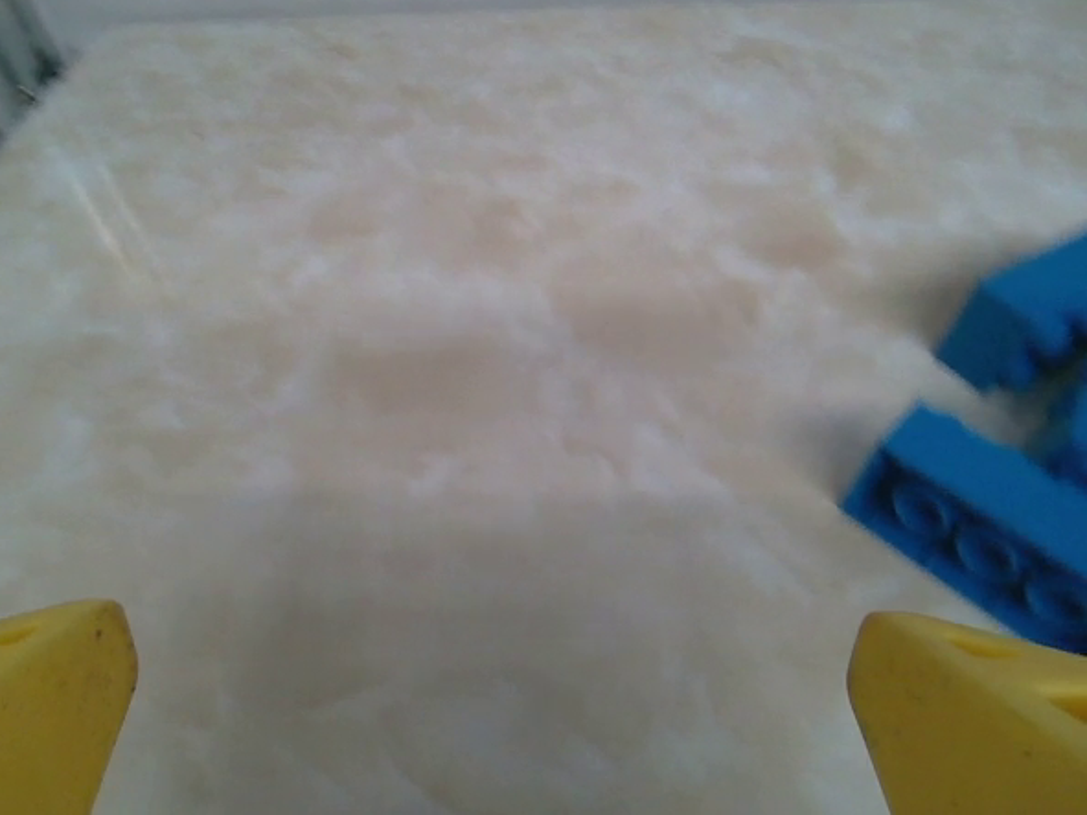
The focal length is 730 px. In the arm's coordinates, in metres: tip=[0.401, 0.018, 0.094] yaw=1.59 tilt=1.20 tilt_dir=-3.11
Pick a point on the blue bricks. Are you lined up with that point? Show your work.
Blue bricks: pixel (986, 521)
Going straight down, the gripper lands at: (503, 798)
Offset right in the image ≈ 0.111 m
Offset up in the image ≈ 0.049 m
Image right, in the arm's axes = (cos(yaw), sin(yaw)) = (cos(1.59), sin(1.59)) = (-0.019, 1.000)
Image up, in the arm's axes = (-sin(yaw), cos(yaw)) = (-1.000, -0.019)
Move = offset right × image right + offset up × image up = 0.111 × (-0.019, 1.000) + 0.049 × (-1.000, -0.019) = (-0.051, 0.110) m
Target = tip + move = (0.401, 0.018) + (-0.051, 0.110) = (0.350, 0.128) m
Distance to move = √((-0.051)² + 0.110²) = 0.121 m
Lined up (within 0.02 m)? 0.121 ≥ 0.02, so no
